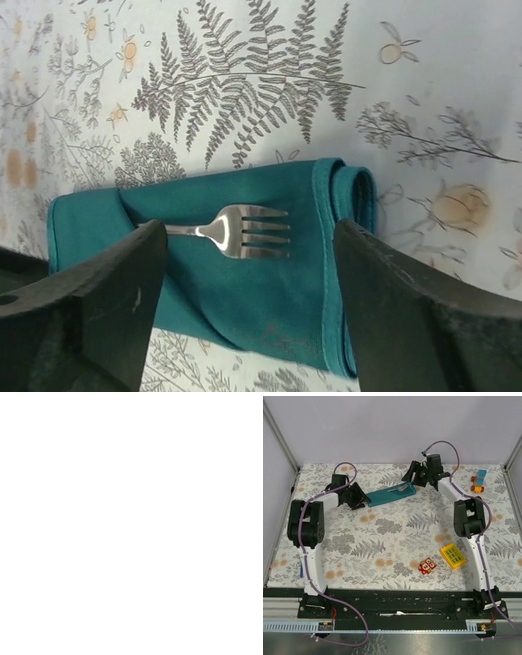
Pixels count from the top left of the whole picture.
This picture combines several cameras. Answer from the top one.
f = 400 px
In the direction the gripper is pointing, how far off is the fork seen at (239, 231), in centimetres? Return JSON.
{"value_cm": 2.0}
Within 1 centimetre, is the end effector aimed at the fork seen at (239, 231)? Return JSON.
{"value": false}
